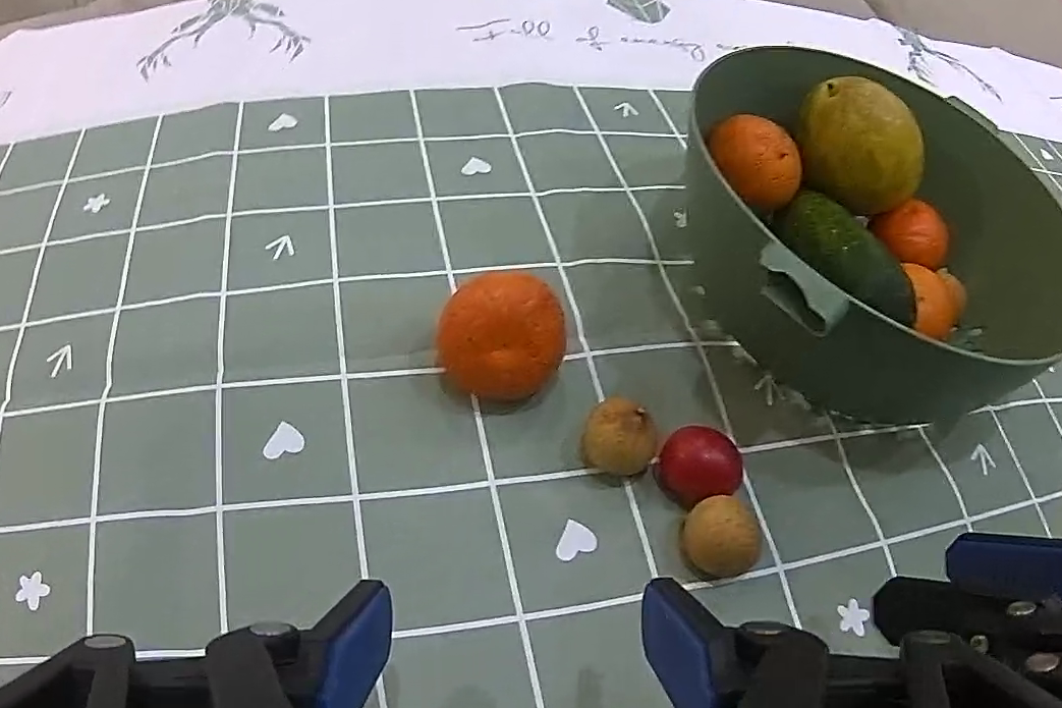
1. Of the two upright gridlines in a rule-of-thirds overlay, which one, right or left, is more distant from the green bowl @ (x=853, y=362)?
left
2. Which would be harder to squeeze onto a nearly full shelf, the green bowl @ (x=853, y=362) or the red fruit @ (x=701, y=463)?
the green bowl
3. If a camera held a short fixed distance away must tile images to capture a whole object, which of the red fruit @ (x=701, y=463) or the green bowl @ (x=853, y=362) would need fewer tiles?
the red fruit
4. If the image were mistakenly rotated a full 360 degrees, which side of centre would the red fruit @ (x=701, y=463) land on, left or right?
right
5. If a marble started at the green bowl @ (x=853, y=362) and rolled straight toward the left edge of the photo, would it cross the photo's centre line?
yes
